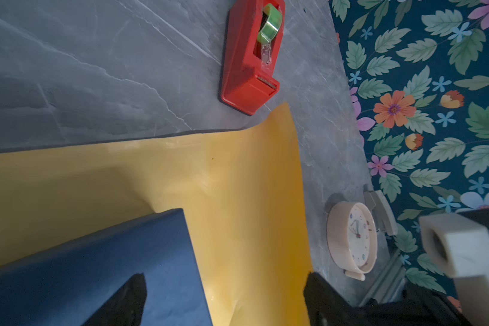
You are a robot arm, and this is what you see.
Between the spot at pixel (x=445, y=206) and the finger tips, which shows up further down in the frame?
the finger tips
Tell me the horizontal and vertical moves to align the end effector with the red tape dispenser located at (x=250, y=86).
30 mm right; 63 mm up
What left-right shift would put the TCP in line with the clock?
241 mm right
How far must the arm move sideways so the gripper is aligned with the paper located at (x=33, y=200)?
156 mm left
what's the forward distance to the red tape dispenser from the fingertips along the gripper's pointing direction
207 mm
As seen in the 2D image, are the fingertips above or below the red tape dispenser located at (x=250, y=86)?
below
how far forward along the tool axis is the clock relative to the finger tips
231 mm
